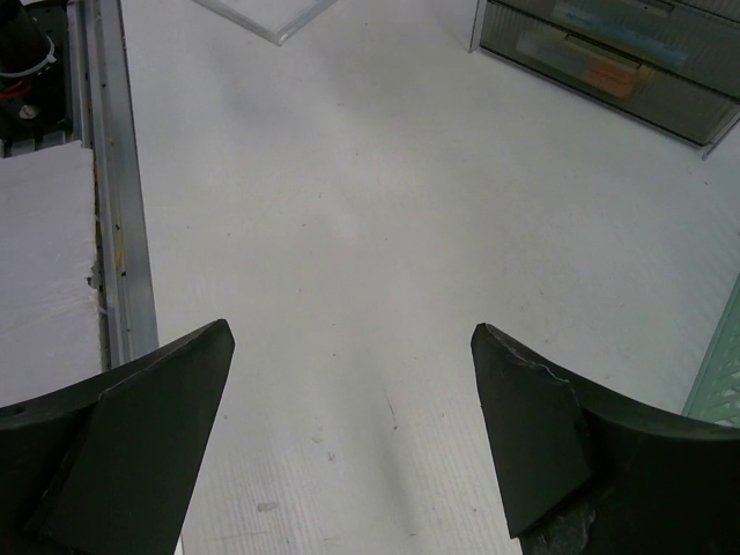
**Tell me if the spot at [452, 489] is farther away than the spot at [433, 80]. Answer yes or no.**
no

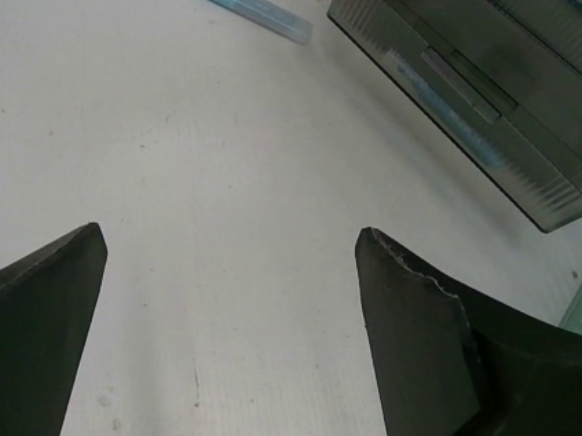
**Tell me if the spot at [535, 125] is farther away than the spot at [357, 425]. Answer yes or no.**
yes

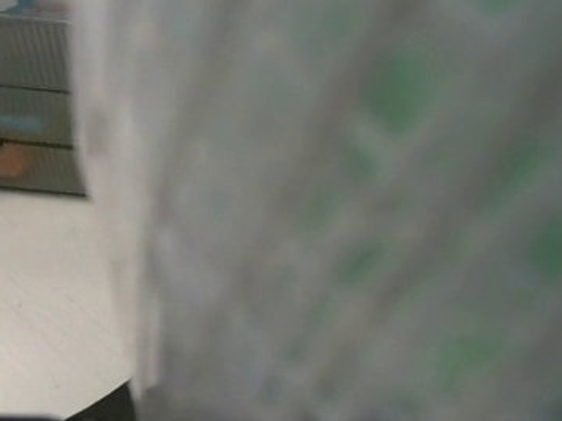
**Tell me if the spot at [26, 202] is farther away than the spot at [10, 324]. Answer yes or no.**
yes

